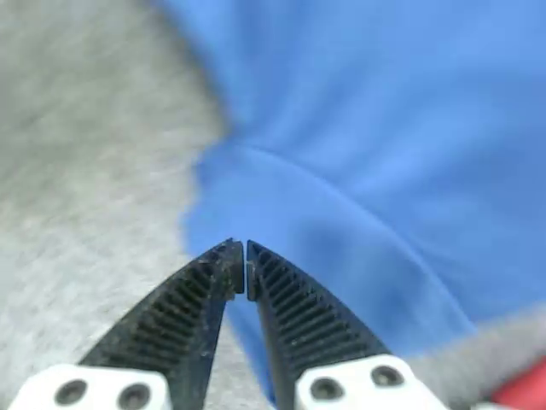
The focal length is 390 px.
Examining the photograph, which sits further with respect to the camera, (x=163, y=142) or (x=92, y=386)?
(x=163, y=142)

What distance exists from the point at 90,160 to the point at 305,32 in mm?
97

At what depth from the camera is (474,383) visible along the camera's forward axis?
201 millimetres

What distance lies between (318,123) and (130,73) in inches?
2.90

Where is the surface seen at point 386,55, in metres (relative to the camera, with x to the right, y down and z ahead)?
(0.045, -0.055, 0.147)

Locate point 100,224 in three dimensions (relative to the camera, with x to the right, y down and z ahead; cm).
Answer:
(-7.1, 1.0, 16.4)

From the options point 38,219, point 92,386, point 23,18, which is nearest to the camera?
point 92,386

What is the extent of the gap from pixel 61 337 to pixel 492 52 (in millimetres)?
220

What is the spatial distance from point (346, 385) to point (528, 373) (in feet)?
0.586

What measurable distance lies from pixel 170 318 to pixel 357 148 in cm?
10.0

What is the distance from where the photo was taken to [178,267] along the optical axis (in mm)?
172

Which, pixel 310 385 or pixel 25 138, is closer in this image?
pixel 310 385

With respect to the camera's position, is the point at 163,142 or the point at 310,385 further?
the point at 163,142

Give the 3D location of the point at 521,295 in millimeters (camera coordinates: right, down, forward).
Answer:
(120, 44, 184)

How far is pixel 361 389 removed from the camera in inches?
2.87

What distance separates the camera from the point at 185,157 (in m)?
0.157

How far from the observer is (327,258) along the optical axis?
170 millimetres

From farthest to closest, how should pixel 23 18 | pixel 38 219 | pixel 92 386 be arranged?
pixel 38 219
pixel 23 18
pixel 92 386

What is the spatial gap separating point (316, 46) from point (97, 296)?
5.57 inches

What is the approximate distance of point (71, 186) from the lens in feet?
0.519

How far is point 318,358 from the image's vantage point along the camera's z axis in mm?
83

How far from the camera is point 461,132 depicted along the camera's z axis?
15.7cm

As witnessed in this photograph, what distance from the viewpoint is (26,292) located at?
6.79 inches
